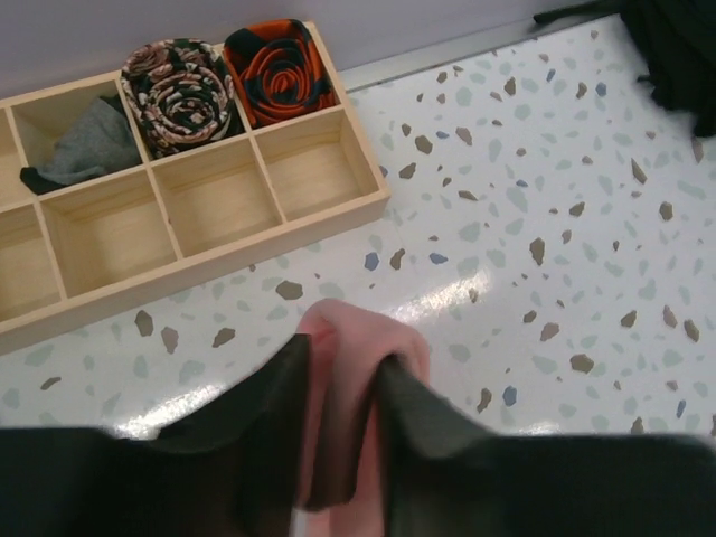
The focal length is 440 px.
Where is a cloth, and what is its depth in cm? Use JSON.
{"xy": [274, 62], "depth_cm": 33.6}
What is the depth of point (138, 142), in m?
0.303
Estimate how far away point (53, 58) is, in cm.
29.0
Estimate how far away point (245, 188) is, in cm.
35.7
